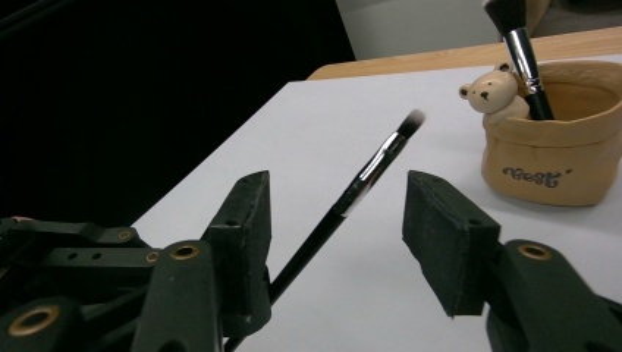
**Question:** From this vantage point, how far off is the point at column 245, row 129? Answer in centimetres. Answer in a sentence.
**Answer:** From where the picture was taken, the point at column 245, row 129 is about 59.2cm away.

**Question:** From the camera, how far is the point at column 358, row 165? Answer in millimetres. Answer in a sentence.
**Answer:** The distance between the lens and the point at column 358, row 165 is 362mm.

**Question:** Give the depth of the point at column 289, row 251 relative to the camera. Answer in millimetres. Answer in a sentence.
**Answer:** Relative to the camera, the point at column 289, row 251 sits at a depth of 312mm.

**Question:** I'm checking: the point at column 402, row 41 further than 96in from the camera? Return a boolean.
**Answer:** False

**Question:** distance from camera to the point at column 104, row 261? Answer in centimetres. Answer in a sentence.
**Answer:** The point at column 104, row 261 lies at roughly 12.6cm from the camera.

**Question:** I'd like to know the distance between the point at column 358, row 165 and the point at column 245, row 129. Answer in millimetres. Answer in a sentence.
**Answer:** A straight line from the point at column 358, row 165 to the point at column 245, row 129 would be 298mm long.

